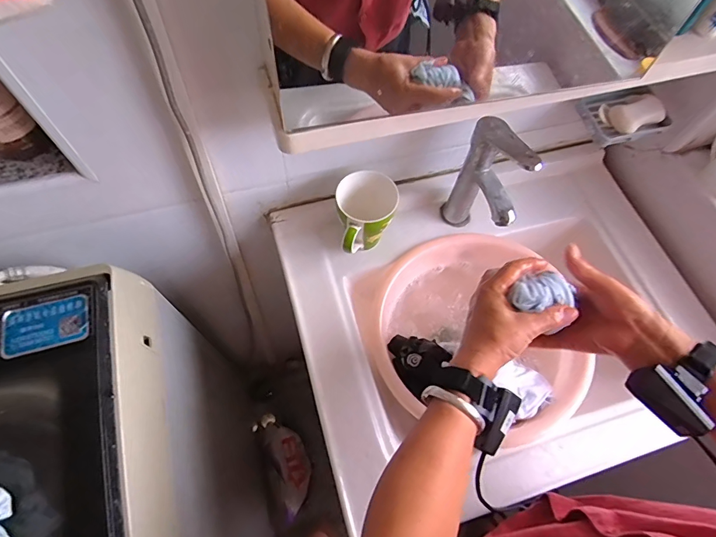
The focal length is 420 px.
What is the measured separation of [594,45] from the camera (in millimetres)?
796

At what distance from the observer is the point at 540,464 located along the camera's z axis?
0.525m

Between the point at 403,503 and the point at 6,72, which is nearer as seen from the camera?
the point at 403,503

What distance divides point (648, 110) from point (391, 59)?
0.384 meters

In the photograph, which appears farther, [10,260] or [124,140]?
[10,260]

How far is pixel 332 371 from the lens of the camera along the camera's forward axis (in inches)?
22.56

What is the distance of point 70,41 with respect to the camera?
0.372 metres

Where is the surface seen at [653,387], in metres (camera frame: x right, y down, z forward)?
(0.281, 0.113, 0.397)

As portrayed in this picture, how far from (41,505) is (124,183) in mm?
365

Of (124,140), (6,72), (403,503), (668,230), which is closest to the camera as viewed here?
(403,503)

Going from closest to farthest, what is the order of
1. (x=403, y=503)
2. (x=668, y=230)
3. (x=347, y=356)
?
(x=403, y=503), (x=347, y=356), (x=668, y=230)

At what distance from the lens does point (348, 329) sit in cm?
61.6

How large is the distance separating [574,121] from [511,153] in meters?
0.223

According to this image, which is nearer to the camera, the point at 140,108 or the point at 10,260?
the point at 140,108

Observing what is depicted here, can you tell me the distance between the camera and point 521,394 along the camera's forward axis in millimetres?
585

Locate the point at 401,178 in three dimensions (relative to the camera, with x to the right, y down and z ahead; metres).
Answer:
(0.075, -0.153, 0.714)

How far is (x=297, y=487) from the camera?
111.0 cm

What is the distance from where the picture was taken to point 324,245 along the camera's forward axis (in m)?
0.675

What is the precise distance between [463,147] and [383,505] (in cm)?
50.7

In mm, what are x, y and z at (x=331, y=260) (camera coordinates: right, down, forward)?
(-42, -14, 668)

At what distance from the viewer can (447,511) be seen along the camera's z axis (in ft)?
1.125

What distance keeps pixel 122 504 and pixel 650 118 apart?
81.9 cm

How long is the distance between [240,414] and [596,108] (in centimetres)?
116.5
